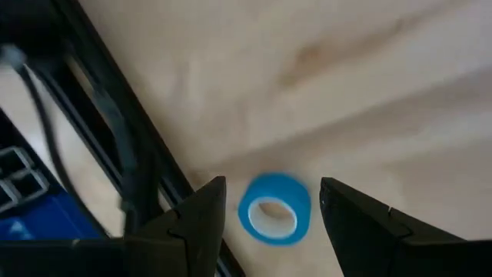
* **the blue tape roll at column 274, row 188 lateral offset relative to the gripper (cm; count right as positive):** 1.2
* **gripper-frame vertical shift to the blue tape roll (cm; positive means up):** -5.6
